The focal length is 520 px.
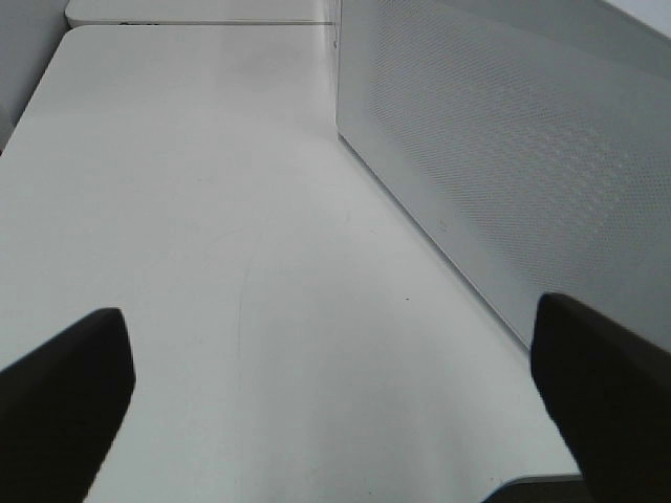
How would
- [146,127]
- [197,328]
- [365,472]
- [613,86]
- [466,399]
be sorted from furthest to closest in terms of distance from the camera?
[146,127]
[197,328]
[466,399]
[365,472]
[613,86]

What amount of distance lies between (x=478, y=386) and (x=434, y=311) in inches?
2.56

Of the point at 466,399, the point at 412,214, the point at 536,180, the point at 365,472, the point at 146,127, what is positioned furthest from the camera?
the point at 146,127

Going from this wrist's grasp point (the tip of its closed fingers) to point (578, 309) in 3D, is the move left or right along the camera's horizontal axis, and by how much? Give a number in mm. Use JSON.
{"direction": "right", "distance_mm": 51}

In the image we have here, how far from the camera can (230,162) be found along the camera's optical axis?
51.8cm

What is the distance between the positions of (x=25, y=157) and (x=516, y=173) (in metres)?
0.46

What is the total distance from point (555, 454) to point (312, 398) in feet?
0.54

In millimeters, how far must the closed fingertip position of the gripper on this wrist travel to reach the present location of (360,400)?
257

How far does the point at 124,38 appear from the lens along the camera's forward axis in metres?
0.66

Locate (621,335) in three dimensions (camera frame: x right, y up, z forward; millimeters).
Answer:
(54, -20, 98)

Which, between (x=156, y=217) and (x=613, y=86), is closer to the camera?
(x=613, y=86)

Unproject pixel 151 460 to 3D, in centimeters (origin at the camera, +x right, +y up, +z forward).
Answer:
(-11.7, -14.9, 33.5)

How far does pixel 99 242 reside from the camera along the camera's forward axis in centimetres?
44.9

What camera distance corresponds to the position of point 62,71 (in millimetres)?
614

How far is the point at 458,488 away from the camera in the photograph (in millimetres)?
327

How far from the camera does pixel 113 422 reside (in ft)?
0.37

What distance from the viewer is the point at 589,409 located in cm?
10.1

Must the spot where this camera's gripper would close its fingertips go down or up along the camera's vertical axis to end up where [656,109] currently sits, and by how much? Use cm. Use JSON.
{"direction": "up", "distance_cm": 8.4}

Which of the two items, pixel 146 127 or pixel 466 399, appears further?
pixel 146 127

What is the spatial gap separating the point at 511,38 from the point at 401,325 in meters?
0.22

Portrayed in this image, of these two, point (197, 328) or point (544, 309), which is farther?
point (197, 328)

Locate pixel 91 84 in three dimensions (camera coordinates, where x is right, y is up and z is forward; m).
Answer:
(-0.278, 0.166, 0.600)

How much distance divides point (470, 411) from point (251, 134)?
34.4cm

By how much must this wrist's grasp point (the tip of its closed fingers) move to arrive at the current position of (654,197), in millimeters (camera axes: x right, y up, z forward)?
(150, 46, 124)

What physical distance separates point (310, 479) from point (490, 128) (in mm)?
249

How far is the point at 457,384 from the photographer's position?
372mm

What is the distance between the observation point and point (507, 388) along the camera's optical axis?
370mm
